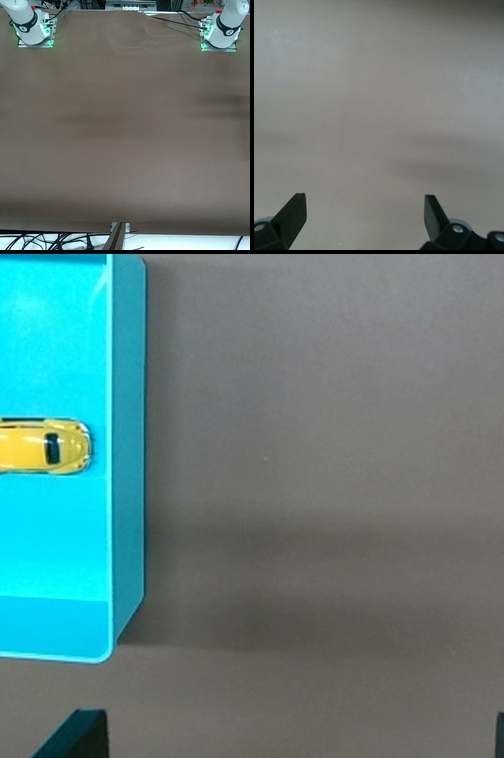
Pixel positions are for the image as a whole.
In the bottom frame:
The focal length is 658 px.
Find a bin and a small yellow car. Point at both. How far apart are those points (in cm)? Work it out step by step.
Bin: at (125, 435), depth ≈ 50.4 cm
Small yellow car: at (26, 449), depth ≈ 53.2 cm
Gap in the image plane ≈ 9.2 cm
Depth gap = 53.2 - 50.4 = 2.8 cm
Straight-line distance = √(gap in the image plane² + depth gap²) = √(9.2² + 2.8²) = 9.6 cm
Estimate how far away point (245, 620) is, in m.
0.590
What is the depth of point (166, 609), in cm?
58.9
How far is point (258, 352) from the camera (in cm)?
55.3
